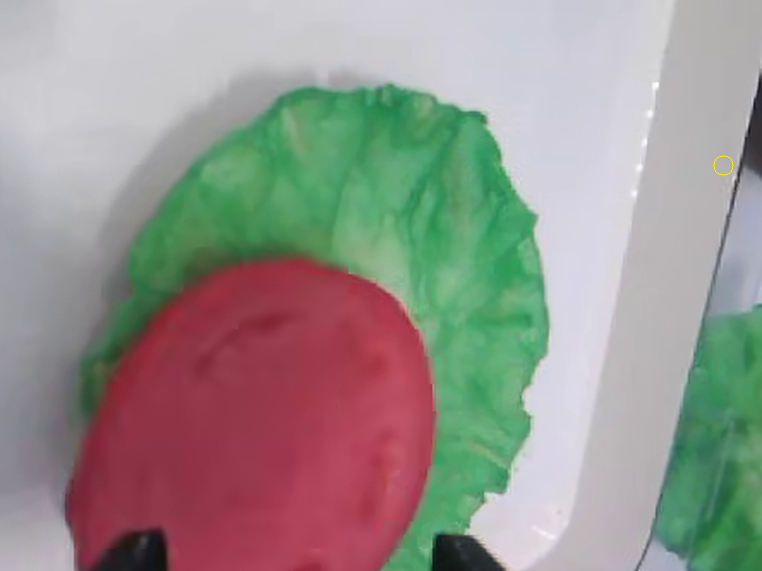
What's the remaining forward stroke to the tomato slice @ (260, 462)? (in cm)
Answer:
2.6 cm.
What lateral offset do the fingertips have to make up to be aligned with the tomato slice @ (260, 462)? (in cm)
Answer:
0.7 cm left.
